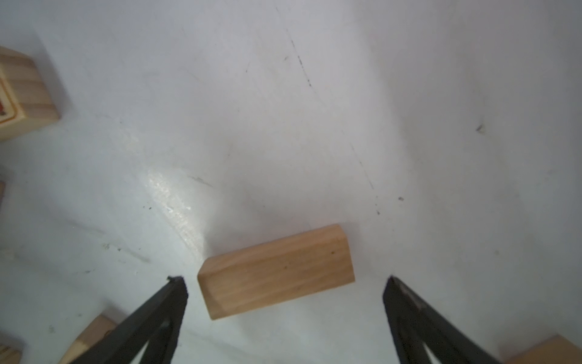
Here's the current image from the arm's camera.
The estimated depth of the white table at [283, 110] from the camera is 0.100 m.
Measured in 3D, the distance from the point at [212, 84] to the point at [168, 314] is 0.095 m.
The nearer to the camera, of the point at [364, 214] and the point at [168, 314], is the point at [168, 314].
